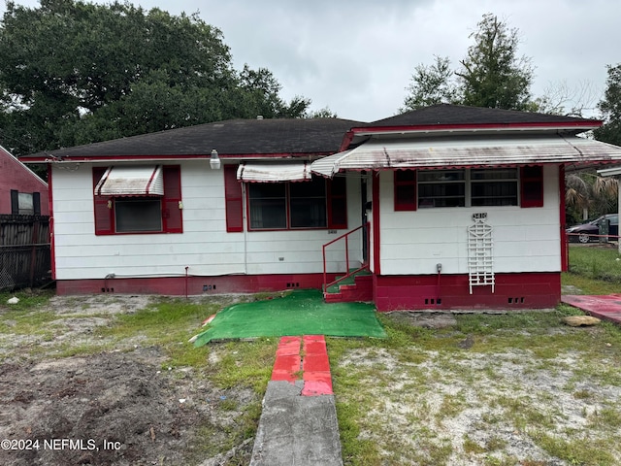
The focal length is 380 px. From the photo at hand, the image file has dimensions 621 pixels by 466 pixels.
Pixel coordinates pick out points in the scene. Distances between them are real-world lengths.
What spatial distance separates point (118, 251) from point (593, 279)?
1139cm

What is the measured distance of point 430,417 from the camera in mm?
3137

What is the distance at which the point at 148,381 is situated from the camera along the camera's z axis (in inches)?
153

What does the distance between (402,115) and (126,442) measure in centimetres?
654

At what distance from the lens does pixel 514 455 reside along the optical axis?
104 inches

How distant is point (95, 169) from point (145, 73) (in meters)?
14.4

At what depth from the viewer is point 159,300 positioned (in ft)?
26.7

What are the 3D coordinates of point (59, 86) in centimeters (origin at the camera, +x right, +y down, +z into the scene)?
(-1316, -766, 1998)

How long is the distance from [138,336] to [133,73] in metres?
18.7

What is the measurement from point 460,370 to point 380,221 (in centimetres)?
289

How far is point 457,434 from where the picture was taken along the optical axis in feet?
9.52

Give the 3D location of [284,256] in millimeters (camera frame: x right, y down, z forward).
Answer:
(-579, 536, 8578)

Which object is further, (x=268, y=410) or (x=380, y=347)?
(x=380, y=347)

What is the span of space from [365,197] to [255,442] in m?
6.21

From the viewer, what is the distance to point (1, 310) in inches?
290

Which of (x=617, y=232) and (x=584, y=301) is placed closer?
(x=584, y=301)

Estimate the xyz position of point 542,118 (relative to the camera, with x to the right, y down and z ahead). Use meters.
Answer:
(3.88, -1.90, 6.36)

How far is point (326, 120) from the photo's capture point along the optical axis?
12484 millimetres

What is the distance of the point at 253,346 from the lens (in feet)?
15.9

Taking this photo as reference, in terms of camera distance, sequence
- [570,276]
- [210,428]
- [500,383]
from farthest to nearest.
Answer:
[570,276], [500,383], [210,428]

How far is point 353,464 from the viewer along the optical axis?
8.36ft

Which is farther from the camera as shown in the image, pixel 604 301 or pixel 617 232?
pixel 617 232

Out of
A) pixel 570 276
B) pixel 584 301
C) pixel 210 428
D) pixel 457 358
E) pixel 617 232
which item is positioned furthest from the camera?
pixel 617 232
